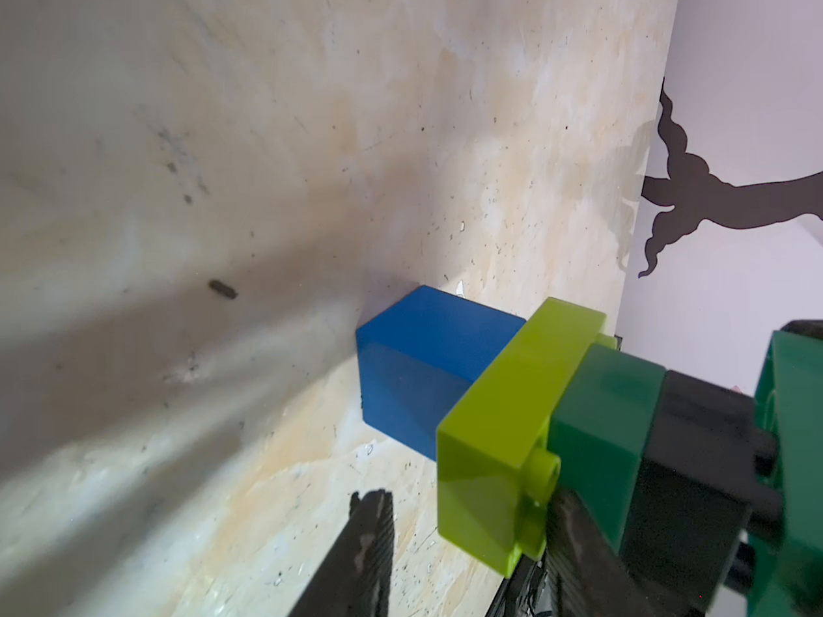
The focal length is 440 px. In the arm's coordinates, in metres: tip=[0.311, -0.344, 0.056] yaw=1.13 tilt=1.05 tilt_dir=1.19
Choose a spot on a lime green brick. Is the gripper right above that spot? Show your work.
Lime green brick: at (495, 462)
Where the gripper would land: (463, 516)
Error right in the picture ~ 0.001 m
Error up in the picture ~ 0.017 m
Picture right, in the arm's axes = (cos(yaw), sin(yaw)) = (cos(1.13), sin(1.13)) = (0.427, 0.904)
Picture up, in the arm's axes = (-sin(yaw), cos(yaw)) = (-0.904, 0.427)
Move = error right * picture right + error up * picture up = 0.001 * (0.427, 0.904) + 0.017 * (-0.904, 0.427) = (-0.015, 0.008) m
Target = tip + move = (0.311, -0.344) + (-0.015, 0.008) = (0.296, -0.336) m
Length of the move = sqrt((-0.015)**2 + 0.008**2) = 0.017 m
Lined up (within 0.02 m)? 0.017 < 0.02, so yes
